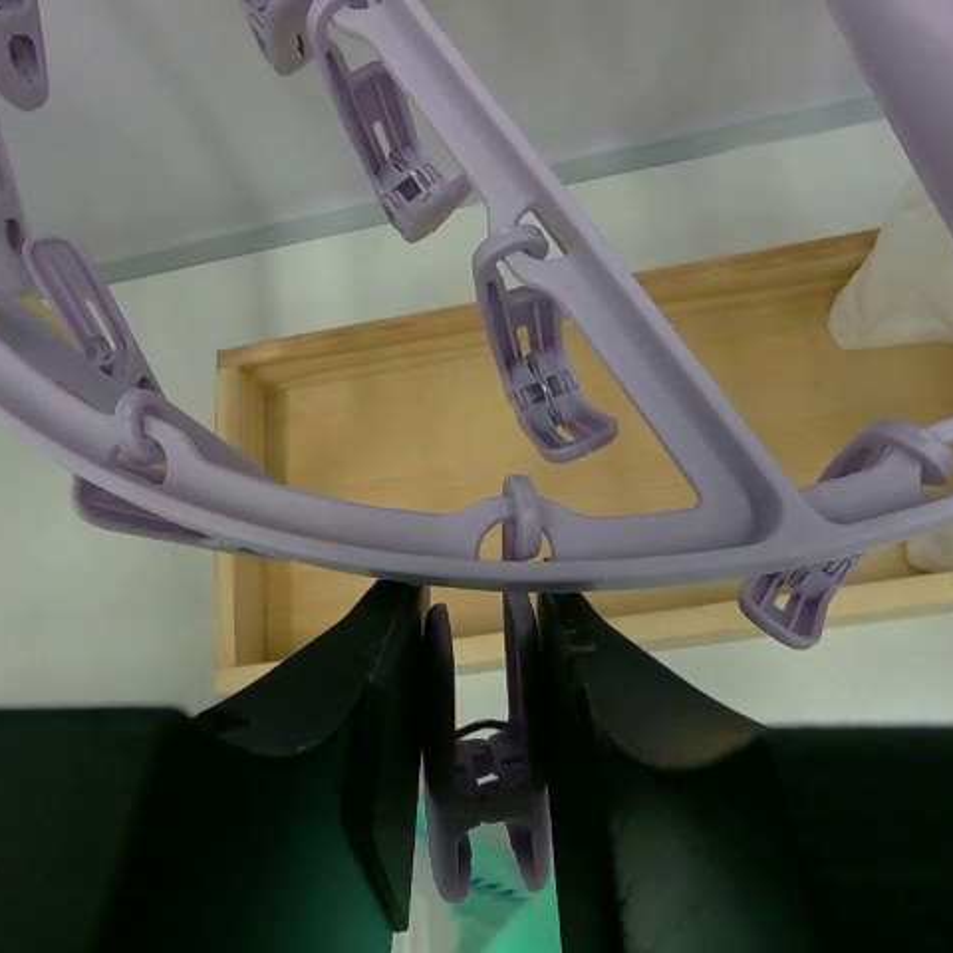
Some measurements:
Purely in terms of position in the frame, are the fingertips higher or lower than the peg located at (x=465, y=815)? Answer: Higher
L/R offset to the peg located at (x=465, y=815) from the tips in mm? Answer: Left: 2 millimeters
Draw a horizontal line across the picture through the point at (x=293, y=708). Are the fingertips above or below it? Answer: Above
